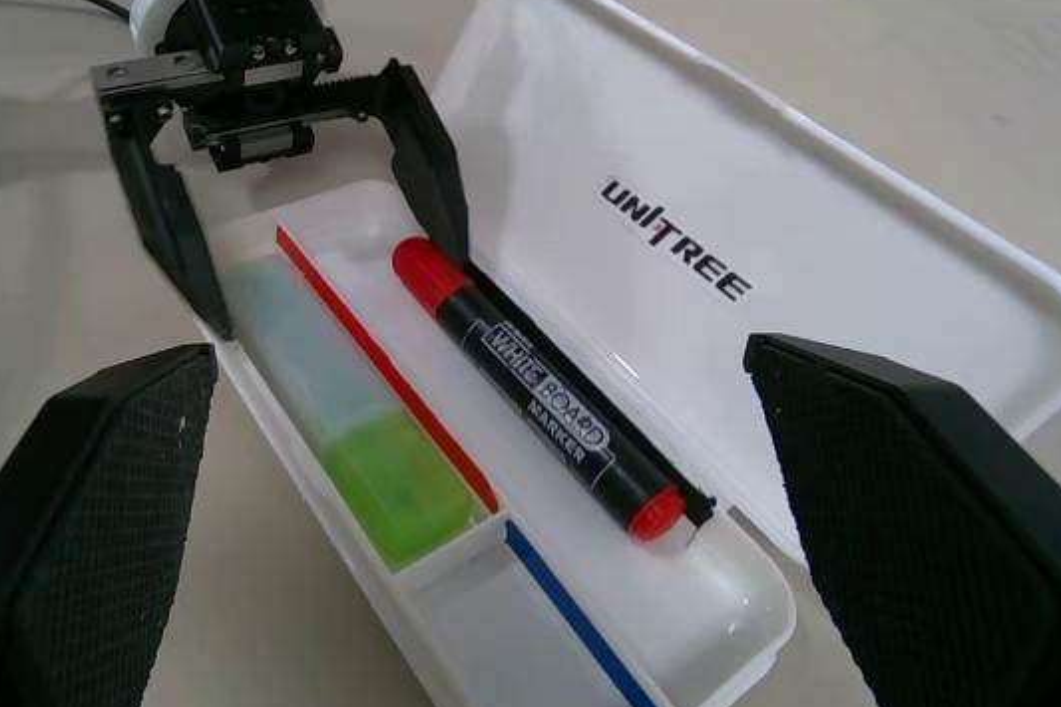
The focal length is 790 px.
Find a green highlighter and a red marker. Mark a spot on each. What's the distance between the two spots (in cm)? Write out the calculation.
Green highlighter: at (407, 494), depth: about 21.0 cm
Red marker: at (620, 474), depth: about 21.0 cm
Difference across the image: about 5.7 cm
Depth difference = 21.0 - 21.0 = 0.0 cm
Straight-line distance = sqrt(difference across the image^2 + depth difference^2) = sqrt(5.7^2 + 0.0^2) = 5.7 cm
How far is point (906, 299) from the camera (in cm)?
20.3
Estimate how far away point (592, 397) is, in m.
0.228
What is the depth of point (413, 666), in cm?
18.7
